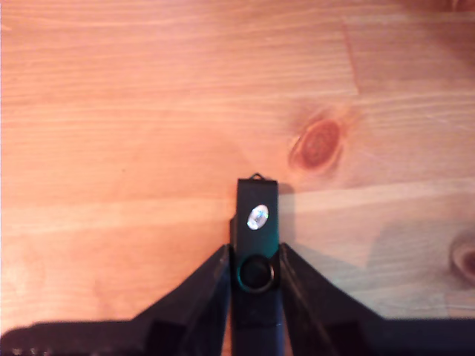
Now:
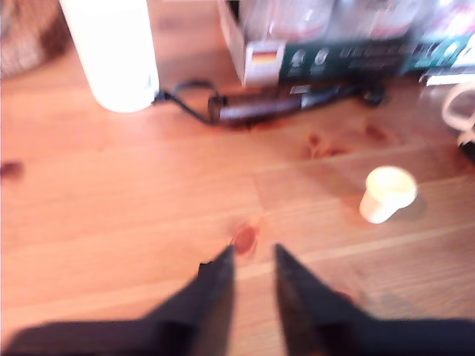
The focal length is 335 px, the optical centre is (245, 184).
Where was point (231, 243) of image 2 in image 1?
[297, 148]
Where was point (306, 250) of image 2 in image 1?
[429, 174]
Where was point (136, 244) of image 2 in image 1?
[134, 130]
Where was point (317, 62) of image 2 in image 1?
out of view
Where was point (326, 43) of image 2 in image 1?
out of view
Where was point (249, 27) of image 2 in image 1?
out of view
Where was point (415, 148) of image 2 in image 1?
out of view
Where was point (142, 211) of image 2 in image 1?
[148, 74]
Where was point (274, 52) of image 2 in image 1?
out of view
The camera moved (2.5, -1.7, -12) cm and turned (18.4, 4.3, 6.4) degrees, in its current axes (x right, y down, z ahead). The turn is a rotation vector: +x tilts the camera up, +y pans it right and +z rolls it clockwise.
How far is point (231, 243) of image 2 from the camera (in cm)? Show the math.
In image 1: (297, 148)
Lens distortion: small
With the camera's turn undone = (297, 148) rotated by (-18.4, -4.3, -6.4) degrees = (274, 252)
Parallax in x = 274 - 231 = 43 px
Pixels from centre = 274 - 245 = 29 px
Depth = (focal length × move right - pixels from centre × move ahead) / parallax = (335 × 2.5 - 29 × (-12)) / 43 = (837.5 - (-348)) / 43 = 1185.5 / 43 = 27.6 cm
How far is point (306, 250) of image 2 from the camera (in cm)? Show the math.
In image 1: (429, 174)
Lens distortion: small
With the camera's turn undone = (429, 174) rotated by (-18.4, -4.3, -6.4) degrees = (407, 263)
Parallax in x = 407 - 306 = 101 px
Pixels from centre = 407 - 245 = 162 px
Depth = (focal length × move right - pixels from centre × move ahead) / parallax = (335 × 2.5 - 162 × (-12)) / 101 = (837.5 - (-1944)) / 101 = 2781.5 / 101 = 27.5 cm
